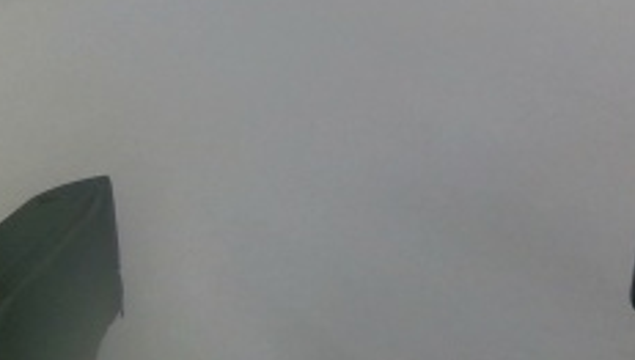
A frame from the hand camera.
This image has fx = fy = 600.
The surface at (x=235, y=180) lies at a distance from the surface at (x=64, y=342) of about one hundred thirty-eight millimetres.
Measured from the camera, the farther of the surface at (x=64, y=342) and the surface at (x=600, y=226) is the surface at (x=600, y=226).
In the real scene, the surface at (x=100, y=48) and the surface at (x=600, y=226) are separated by two hundred twenty-five millimetres, point to point.
